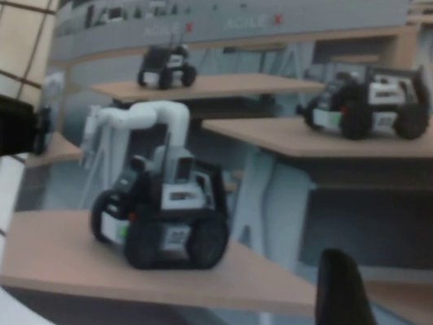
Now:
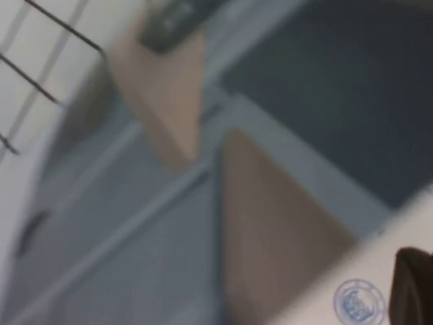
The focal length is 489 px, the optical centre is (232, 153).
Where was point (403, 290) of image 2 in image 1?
on the gripper
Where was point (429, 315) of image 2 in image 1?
on the gripper
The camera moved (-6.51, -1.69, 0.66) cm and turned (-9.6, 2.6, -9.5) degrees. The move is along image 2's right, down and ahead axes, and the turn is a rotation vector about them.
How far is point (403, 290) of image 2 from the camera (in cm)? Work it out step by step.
Same point in image 1: it moves with the camera, so can't triangulate
Depth by eye: about 10.9 cm
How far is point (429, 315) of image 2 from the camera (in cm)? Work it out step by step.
Same point in image 1: it moves with the camera, so can't triangulate
Depth by eye: about 8.6 cm
